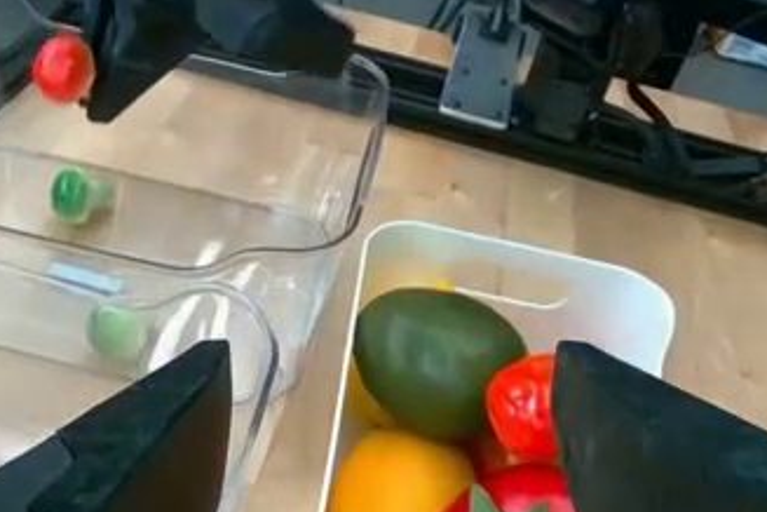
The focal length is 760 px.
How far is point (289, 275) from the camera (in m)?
0.407
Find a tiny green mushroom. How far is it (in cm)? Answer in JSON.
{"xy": [80, 193], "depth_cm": 41.1}
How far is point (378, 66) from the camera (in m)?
0.579
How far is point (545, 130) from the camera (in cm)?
54.4
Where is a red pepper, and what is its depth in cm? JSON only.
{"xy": [519, 393], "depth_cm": 23.4}
